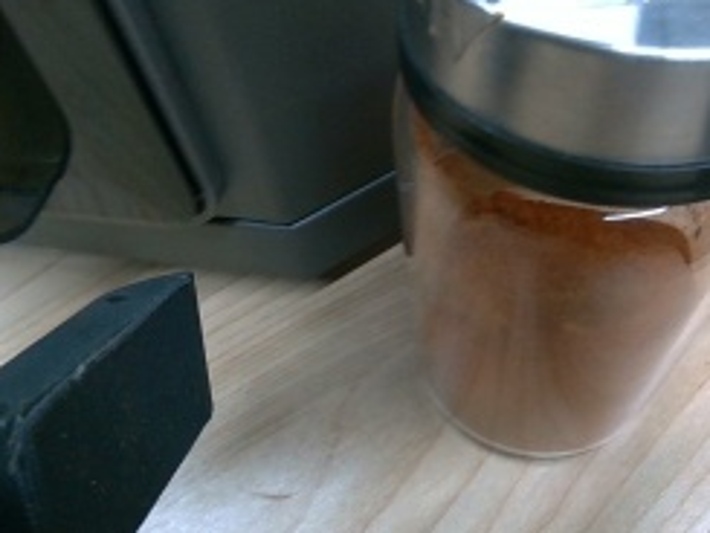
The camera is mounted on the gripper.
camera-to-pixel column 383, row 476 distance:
14.1cm
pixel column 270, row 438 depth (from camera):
15.1cm
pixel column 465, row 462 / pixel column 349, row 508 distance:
2.8cm
